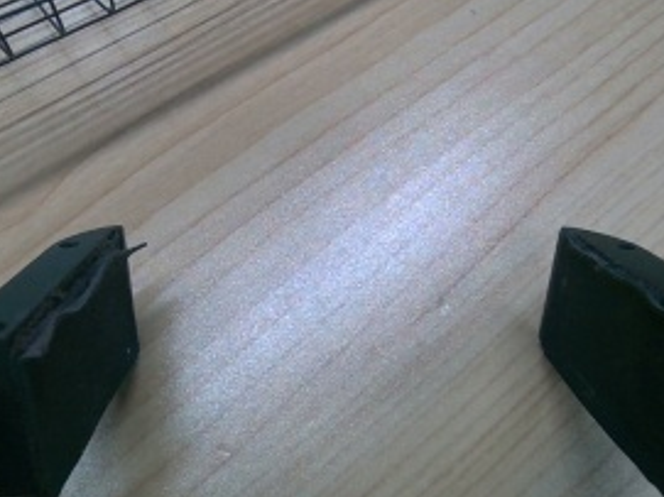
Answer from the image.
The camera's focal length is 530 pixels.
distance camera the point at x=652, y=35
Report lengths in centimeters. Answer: 14.2 centimeters
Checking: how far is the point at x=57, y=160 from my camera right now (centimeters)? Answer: 11.7 centimeters
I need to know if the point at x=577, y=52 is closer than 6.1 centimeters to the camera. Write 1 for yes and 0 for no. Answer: 0
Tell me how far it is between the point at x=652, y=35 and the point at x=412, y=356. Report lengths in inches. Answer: 4.3 inches
